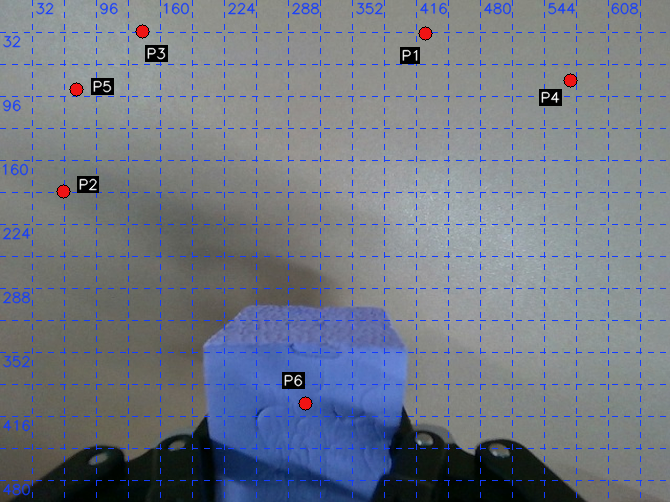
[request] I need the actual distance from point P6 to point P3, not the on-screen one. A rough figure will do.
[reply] 0.22 meters
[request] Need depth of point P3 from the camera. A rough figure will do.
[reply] 0.22 meters
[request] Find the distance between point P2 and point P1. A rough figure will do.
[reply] 0.22 meters
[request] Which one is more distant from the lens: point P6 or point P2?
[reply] point P2
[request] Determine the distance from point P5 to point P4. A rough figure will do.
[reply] 0.27 meters
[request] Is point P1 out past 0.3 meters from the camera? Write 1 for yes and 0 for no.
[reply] 0
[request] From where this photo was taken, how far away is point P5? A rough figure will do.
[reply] 0.22 meters
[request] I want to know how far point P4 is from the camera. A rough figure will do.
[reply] 0.22 meters
